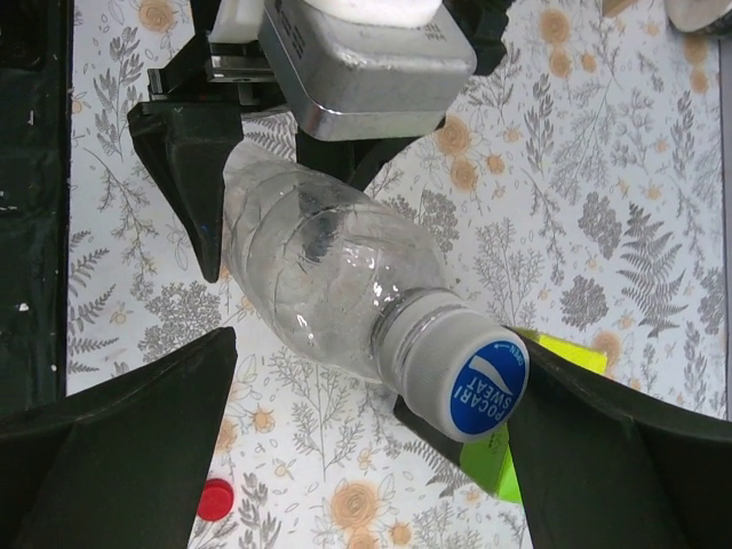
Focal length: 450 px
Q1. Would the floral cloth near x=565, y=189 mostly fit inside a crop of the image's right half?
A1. yes

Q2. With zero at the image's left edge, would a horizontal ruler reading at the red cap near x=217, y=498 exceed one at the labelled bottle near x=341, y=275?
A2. no

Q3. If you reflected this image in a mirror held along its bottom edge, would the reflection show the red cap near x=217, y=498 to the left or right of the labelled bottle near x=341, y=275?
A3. left

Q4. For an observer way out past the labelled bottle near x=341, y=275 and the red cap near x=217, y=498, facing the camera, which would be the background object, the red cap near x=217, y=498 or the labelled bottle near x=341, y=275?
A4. the labelled bottle

